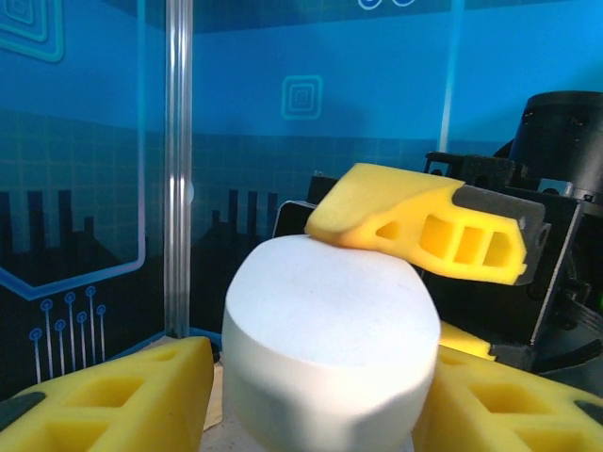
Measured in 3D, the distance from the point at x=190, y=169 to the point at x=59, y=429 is twenty-nine inches.
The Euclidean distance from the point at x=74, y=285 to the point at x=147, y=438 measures twenty-five inches.
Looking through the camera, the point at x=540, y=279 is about five inches away.
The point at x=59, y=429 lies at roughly two inches from the camera.
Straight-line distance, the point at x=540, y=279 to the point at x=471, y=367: three inches.
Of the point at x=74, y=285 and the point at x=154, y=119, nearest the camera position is the point at x=74, y=285.
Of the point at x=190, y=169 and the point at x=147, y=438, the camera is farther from the point at x=190, y=169.
